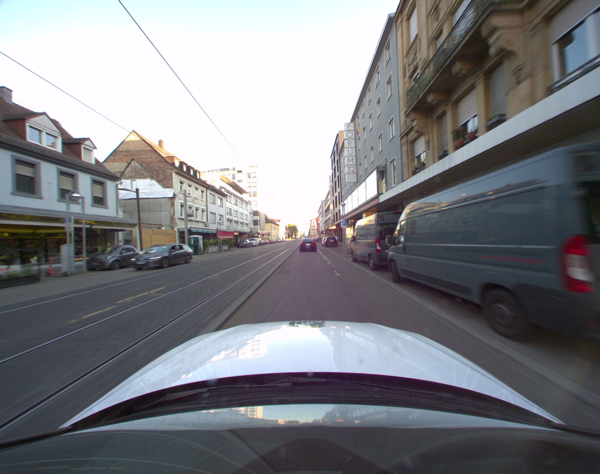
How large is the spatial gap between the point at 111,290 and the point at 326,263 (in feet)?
30.1

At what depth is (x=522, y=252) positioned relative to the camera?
285cm

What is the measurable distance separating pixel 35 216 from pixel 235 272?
1202cm

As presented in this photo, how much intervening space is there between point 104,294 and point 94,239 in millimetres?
15911

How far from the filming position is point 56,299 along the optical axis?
6.26 m

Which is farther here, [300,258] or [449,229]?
[300,258]

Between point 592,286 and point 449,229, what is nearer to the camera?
point 592,286

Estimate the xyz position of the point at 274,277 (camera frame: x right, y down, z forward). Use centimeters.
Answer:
(-115, 159, 865)

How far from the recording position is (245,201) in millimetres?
60560

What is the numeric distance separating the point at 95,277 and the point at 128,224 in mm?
8440

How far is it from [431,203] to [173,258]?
14.8m

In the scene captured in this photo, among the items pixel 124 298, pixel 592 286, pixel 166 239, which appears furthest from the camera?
pixel 166 239

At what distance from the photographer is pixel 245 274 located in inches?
369

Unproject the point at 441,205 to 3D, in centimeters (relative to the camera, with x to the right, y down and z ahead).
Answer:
(280, -60, 457)

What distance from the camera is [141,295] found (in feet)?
20.2

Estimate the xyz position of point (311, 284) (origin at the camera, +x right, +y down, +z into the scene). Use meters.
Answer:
(0.24, 1.54, 7.25)

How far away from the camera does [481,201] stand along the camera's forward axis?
11.6ft

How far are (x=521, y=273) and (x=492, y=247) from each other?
0.50m

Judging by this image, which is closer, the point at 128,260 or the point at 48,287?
the point at 48,287

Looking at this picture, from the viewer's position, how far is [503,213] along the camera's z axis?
10.3 feet

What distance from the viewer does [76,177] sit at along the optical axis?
16.2 m

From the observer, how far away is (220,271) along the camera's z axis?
34.5ft

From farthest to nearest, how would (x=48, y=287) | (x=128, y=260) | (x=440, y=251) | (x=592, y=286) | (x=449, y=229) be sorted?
(x=128, y=260)
(x=48, y=287)
(x=440, y=251)
(x=449, y=229)
(x=592, y=286)
